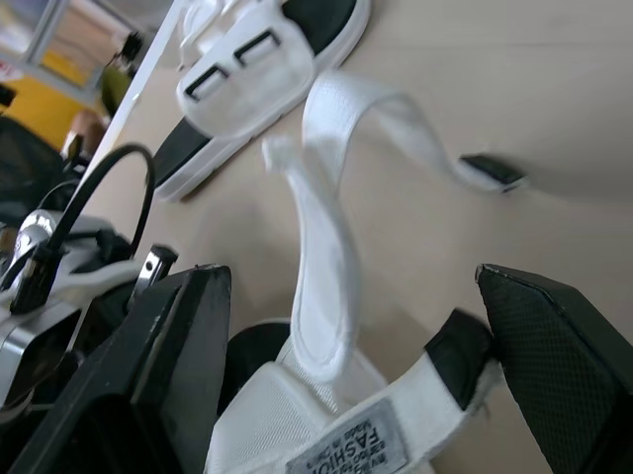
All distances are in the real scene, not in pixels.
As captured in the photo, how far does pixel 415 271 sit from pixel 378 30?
0.619 ft

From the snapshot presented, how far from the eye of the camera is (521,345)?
77 millimetres

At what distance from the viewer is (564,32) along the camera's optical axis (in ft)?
0.57

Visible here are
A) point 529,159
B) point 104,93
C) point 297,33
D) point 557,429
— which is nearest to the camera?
point 557,429

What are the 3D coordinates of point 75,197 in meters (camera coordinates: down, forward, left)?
(-0.020, 0.191, 0.120)

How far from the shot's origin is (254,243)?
27.2cm

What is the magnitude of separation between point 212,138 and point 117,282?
0.508 feet

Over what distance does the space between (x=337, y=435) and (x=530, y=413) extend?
46 mm

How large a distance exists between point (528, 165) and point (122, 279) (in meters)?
0.23

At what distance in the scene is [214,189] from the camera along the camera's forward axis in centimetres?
34.3

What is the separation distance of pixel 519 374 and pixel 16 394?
0.21 m

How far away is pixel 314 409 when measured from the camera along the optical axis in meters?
0.15

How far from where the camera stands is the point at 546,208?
148 mm

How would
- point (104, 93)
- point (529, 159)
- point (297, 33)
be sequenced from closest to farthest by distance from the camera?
point (529, 159) → point (297, 33) → point (104, 93)

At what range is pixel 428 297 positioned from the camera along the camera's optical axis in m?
0.17

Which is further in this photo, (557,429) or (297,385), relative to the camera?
(297,385)

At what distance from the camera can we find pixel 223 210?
31.8cm

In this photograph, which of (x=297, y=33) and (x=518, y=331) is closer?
(x=518, y=331)

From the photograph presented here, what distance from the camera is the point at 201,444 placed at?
6.8 cm

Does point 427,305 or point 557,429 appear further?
point 427,305

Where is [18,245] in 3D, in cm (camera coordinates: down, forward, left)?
(0.5, 26.3, 20.5)

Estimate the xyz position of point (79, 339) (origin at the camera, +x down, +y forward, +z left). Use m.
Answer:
(0.057, 0.217, 0.134)

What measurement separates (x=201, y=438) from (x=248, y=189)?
24.9 centimetres
